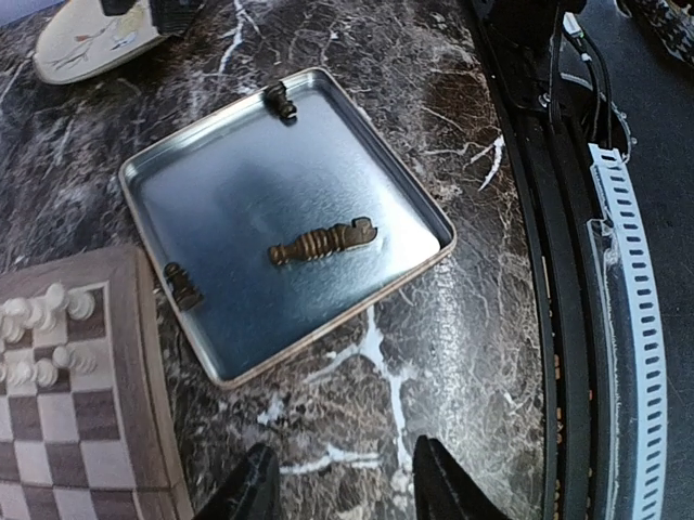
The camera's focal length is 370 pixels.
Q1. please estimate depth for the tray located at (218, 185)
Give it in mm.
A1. The tray located at (218, 185) sits about 236 millimetres away.

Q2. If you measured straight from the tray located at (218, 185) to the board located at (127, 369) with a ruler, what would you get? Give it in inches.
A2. About 5 inches apart.

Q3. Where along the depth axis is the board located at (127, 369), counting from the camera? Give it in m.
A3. That's 0.18 metres.

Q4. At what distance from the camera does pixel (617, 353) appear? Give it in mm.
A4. 210 millimetres from the camera.

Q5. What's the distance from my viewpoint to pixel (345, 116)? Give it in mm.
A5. That's 254 millimetres.

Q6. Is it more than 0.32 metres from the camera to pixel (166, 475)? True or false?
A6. false

